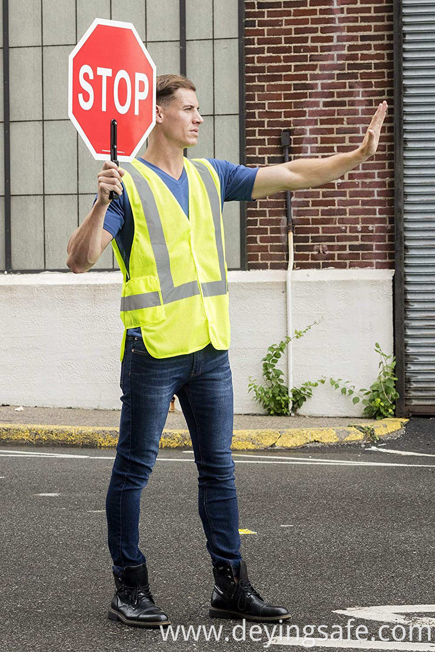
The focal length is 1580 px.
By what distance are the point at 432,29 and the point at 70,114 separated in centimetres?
869

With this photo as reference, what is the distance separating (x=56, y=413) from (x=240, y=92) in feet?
13.7

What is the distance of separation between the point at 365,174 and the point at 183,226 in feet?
37.6

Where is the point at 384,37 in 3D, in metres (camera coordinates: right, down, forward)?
(1.84, -3.18, 17.39)

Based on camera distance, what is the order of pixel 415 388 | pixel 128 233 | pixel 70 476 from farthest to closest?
pixel 415 388 > pixel 70 476 > pixel 128 233

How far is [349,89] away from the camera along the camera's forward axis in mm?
17516

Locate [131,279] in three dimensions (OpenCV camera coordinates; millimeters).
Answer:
(-342, -186, 6282)

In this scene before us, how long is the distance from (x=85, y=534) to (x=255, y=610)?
2795mm

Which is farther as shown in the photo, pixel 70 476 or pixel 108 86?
pixel 70 476

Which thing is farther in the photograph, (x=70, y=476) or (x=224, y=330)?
(x=70, y=476)

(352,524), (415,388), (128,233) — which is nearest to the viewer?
(128,233)

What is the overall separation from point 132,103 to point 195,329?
1036 mm

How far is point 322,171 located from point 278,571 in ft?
6.85

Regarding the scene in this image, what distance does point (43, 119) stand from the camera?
62.3 ft

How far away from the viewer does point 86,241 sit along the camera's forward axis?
18.9ft

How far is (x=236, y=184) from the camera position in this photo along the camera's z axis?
22.3 ft

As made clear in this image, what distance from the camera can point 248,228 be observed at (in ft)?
58.7

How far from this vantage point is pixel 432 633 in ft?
19.6

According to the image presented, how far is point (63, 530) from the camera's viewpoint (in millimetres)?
9054

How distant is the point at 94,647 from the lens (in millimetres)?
5886

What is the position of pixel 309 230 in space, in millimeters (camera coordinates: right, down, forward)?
(1028, -1072, 17653)

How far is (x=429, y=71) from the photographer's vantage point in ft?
56.2
